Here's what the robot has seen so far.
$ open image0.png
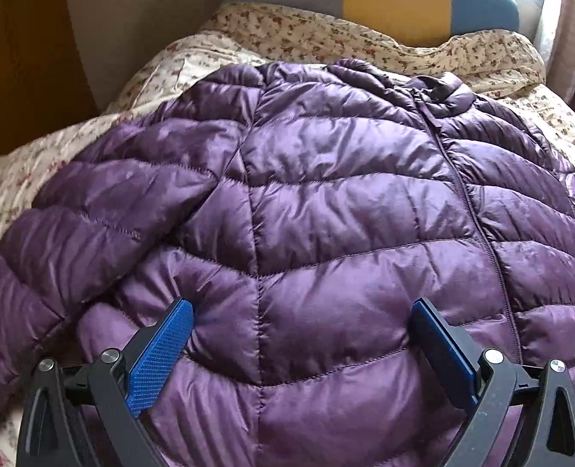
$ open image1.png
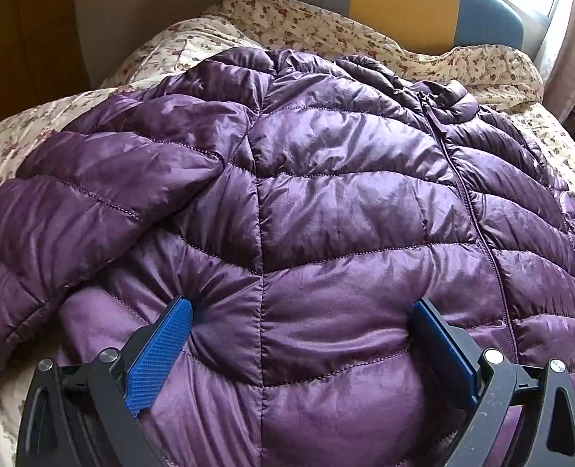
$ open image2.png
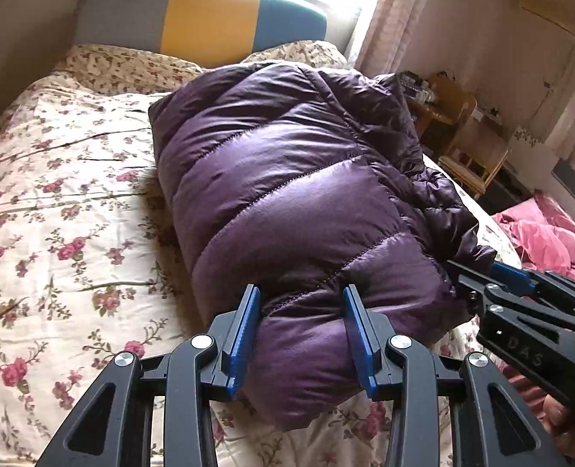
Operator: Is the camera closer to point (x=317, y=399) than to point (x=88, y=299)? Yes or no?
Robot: yes
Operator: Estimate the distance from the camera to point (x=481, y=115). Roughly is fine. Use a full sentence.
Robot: The image puts point (x=481, y=115) at a depth of 1540 millimetres.
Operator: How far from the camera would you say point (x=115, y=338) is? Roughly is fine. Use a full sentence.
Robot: The range from the camera to point (x=115, y=338) is 145 millimetres.
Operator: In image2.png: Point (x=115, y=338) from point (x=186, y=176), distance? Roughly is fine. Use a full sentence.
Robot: Going straight from point (x=115, y=338) to point (x=186, y=176) covers 125 millimetres.
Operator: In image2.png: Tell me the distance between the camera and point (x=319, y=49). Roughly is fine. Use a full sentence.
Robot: The z-distance from the camera to point (x=319, y=49) is 1010 millimetres.
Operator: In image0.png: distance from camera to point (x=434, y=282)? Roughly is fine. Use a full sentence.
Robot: The z-distance from the camera to point (x=434, y=282) is 116 millimetres.
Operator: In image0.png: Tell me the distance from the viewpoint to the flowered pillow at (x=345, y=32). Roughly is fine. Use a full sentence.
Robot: Seen from the camera, the flowered pillow at (x=345, y=32) lies at a depth of 593 millimetres.
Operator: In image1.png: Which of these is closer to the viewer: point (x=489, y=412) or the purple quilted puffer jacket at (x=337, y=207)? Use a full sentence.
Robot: Between point (x=489, y=412) and the purple quilted puffer jacket at (x=337, y=207), the lens is nearest to point (x=489, y=412).
